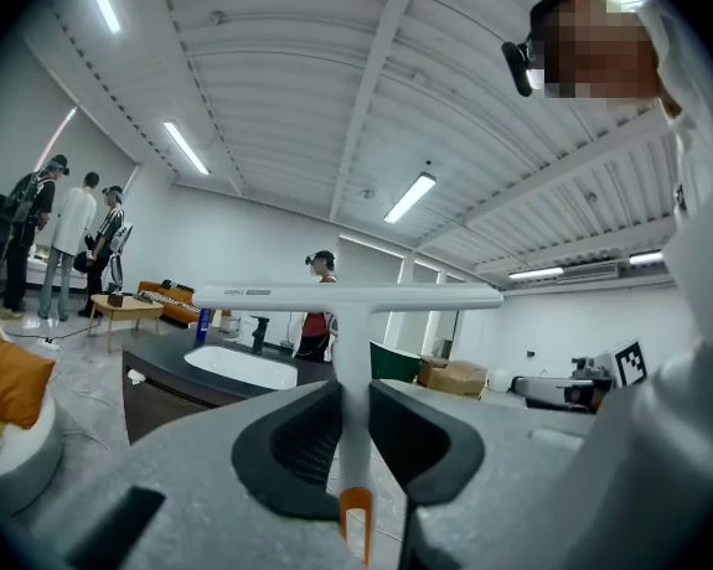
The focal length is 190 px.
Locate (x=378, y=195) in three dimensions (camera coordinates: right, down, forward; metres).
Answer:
(0.365, -1.468, 2.878)

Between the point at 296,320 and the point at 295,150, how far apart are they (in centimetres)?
292.5

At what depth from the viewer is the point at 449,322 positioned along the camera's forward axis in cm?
458.0

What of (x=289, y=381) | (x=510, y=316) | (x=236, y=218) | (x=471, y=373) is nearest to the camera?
(x=289, y=381)

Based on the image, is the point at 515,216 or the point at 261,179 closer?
the point at 515,216

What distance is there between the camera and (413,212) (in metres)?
3.106

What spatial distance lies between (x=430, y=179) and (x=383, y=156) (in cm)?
69.4

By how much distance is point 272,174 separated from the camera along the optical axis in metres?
2.818

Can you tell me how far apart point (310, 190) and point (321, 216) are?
0.642 metres

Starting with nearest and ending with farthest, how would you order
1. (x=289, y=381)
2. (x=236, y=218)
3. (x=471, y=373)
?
(x=289, y=381) < (x=471, y=373) < (x=236, y=218)

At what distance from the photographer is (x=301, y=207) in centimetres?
361.0

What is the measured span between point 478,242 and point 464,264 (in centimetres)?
115.0

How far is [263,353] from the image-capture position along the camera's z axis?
876mm

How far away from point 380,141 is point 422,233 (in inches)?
89.23

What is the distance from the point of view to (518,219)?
2.297 metres

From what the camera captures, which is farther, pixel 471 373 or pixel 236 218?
pixel 236 218

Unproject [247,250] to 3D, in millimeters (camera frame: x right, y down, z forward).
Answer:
(-2245, -714, 3507)

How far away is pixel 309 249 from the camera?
12.555 ft

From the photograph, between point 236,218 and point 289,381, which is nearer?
point 289,381

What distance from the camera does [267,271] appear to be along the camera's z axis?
3571mm

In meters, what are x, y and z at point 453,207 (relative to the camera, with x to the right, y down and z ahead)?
(1.513, -1.219, 2.639)

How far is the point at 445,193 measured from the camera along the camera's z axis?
2408mm

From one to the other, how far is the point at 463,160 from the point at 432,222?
1.535 meters
